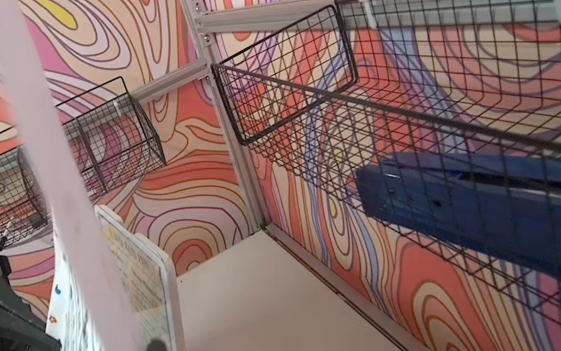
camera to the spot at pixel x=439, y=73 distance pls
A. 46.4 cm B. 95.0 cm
A
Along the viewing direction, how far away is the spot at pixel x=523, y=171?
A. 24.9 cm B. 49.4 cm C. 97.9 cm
A
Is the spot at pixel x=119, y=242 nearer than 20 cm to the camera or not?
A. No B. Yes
A
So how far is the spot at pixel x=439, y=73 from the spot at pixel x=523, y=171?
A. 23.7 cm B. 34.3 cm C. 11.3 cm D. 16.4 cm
A
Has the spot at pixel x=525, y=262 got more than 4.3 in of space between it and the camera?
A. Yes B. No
A
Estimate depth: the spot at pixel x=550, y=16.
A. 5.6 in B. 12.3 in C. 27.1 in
B
